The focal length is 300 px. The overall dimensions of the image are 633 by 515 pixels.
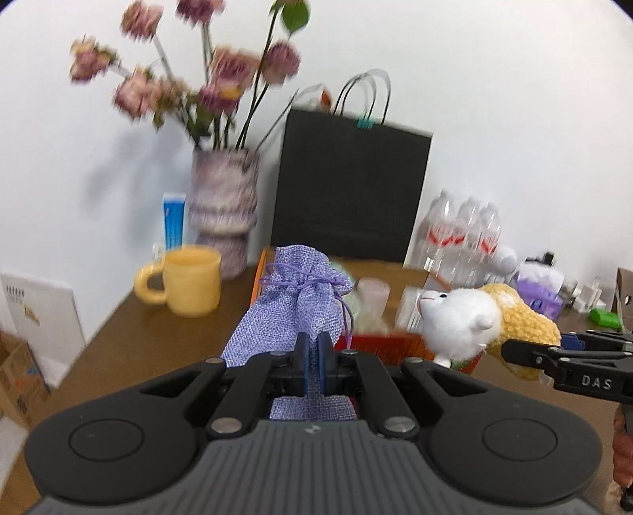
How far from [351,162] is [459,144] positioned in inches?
12.10

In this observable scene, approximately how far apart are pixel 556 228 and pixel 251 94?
91.4 centimetres

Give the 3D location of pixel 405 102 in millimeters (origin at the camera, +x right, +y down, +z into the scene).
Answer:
(194, -346, 536)

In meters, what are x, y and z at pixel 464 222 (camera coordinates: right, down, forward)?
(0.348, -0.102, 0.617)

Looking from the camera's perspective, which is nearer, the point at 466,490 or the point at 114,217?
the point at 466,490

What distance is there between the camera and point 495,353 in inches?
7.95

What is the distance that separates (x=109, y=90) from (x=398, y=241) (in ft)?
2.363

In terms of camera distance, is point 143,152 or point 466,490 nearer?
point 466,490

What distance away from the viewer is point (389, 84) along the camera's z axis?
0.519m

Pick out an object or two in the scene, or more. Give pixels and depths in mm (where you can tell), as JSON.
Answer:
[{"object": "lilac drawstring pouch", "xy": [294, 305], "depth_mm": 192}, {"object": "cardboard box", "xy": [17, 376]}, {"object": "tabletop", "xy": [158, 340], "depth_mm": 351}]

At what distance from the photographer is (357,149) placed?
465mm

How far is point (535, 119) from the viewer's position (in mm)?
547

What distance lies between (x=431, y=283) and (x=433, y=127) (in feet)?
1.109

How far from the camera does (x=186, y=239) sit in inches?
21.67

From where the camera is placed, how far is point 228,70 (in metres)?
0.315

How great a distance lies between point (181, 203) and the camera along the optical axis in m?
0.500

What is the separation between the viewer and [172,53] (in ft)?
1.482

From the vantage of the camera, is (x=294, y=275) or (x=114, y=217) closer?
(x=294, y=275)
